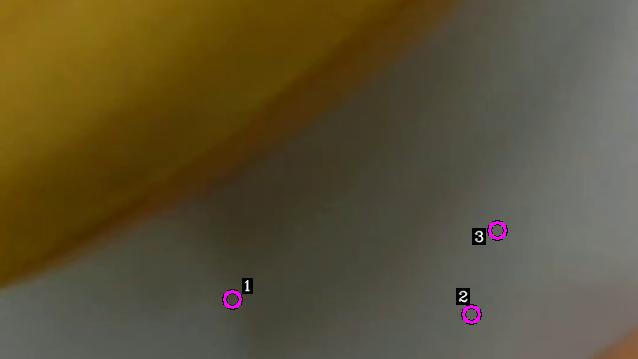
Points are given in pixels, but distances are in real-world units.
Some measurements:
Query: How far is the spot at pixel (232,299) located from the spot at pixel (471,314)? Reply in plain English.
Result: The actual distance between the spot at pixel (232,299) and the spot at pixel (471,314) is close to 0.033 metres.
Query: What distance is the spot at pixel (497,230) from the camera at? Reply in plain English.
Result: The range from the camera to the spot at pixel (497,230) is 0.133 metres.
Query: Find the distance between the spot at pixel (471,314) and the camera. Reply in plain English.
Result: From the lens, the spot at pixel (471,314) is about 0.136 metres away.
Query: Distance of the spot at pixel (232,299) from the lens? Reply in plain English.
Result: The distance between the camera and the spot at pixel (232,299) comes out to 0.148 metres.
